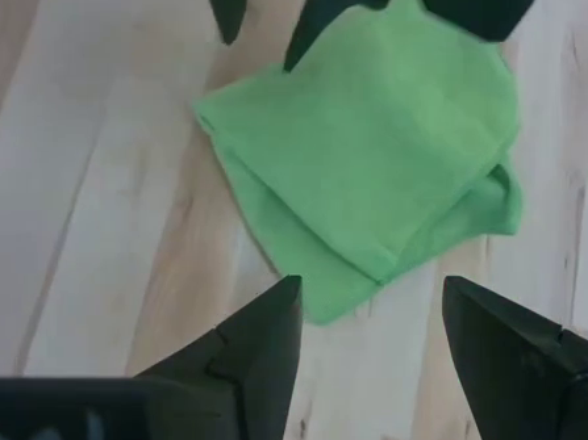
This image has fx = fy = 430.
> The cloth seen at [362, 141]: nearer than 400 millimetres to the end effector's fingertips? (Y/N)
Y
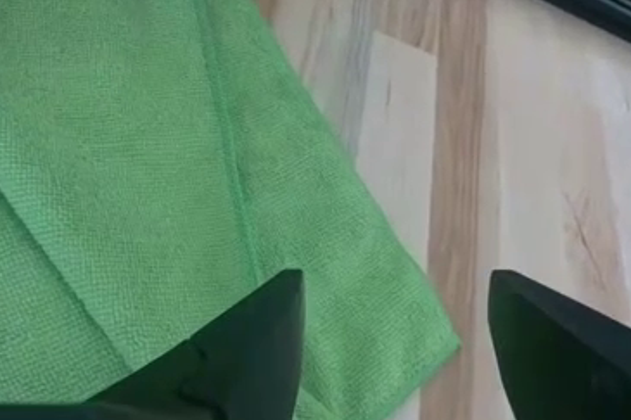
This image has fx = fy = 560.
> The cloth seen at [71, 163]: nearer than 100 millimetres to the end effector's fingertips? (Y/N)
N
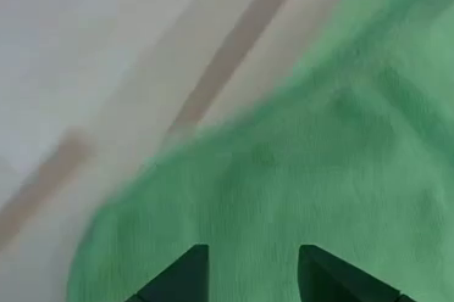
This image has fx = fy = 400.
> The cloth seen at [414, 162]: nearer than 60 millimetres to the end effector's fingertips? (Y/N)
N
